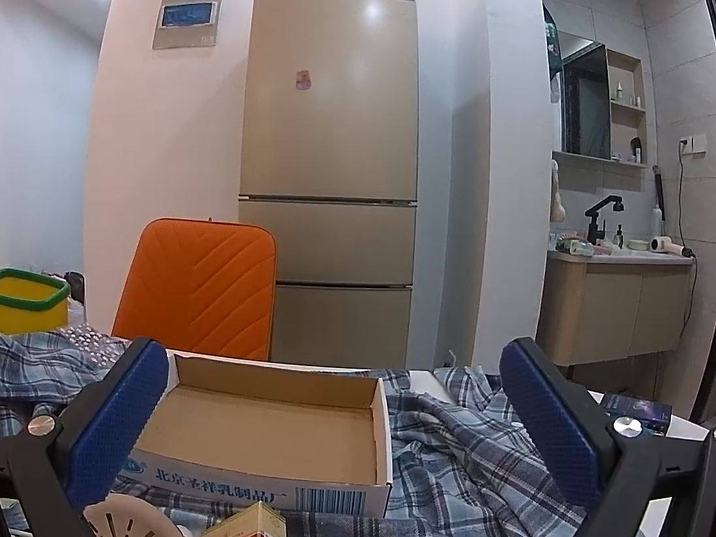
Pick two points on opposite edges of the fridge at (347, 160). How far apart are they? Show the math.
Physical size ≈ 50.5 cm
Endpoints: (242, 156), (417, 164)
Size in the image = √((417 - 242)² + (164 - 156)²) = 175 px
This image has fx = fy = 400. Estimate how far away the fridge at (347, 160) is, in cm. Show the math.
Distance = focal length · physical size / size in the image = 400 · 50.5 / 175 = 115.4 cm
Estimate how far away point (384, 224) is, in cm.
114.6
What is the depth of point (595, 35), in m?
1.592
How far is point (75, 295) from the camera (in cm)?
244.6
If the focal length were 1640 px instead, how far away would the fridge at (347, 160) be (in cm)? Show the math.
Distance = focal length · physical size / size in the image = 1640 · 50.5 / 175 = 473.3 cm
